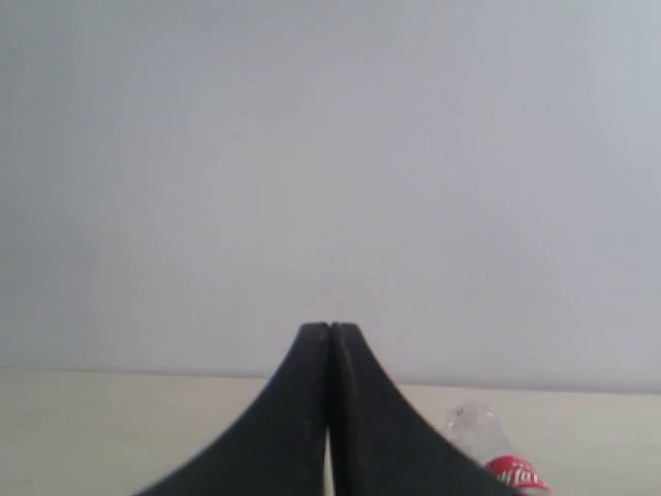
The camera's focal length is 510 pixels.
In terms of depth, which comes first from the camera: the spot at column 67, row 64 or the red label at pixel column 499, row 462?
The red label at pixel column 499, row 462.

In terms of depth, which comes first from the camera: the spot at column 399, row 112 or the spot at column 303, row 443?
The spot at column 303, row 443.

In terms of depth, which comes first from the camera: the spot at column 484, row 164 or the spot at column 251, row 18?
The spot at column 251, row 18.

Work out how far the spot at column 376, row 249 is from the camera's viewpoint. I need it in cm.
~68.6 cm.

What's the 3D distance the spot at column 67, row 64 to the red label at pixel column 499, row 462, in cm?
~60.9 cm.

Taking 30 cm as the threshold, is the spot at column 281, row 264 beyond it from the camera?
Yes.

need distance the spot at column 399, row 112 to the spot at column 281, row 264
I need it in cm.
~24.8 cm.

